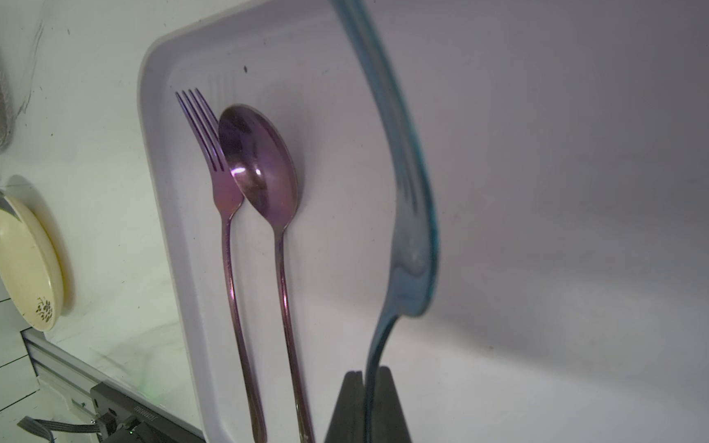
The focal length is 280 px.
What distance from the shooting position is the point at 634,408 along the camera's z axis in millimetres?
92

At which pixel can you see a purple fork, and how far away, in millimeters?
(226,216), 148 millimeters

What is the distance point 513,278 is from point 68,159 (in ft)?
1.07

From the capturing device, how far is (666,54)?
7.2cm

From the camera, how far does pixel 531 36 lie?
8.3cm

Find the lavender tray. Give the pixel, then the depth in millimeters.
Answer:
(150, 148), 165 millimeters

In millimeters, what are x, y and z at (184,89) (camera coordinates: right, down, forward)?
(-91, -67, 147)

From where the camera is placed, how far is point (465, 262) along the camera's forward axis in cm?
10.5

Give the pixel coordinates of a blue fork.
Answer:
(410, 191)

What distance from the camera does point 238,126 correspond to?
110 millimetres

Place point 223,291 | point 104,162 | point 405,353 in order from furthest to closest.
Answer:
point 104,162 > point 223,291 > point 405,353

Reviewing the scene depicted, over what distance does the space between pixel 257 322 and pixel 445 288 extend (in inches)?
4.42

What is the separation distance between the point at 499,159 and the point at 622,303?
0.06 meters

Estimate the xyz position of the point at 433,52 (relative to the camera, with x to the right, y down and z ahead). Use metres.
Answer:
(0.027, -0.054, 0.095)

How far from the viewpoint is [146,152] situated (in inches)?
6.51

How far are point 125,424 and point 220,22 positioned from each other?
0.30 meters

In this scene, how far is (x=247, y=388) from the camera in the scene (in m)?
0.18

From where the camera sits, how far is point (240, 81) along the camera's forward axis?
131 mm

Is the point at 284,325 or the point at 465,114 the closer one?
the point at 465,114

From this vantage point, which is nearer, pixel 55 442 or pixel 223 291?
pixel 223 291

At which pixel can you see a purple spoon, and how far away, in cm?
(260, 161), 11.1 cm
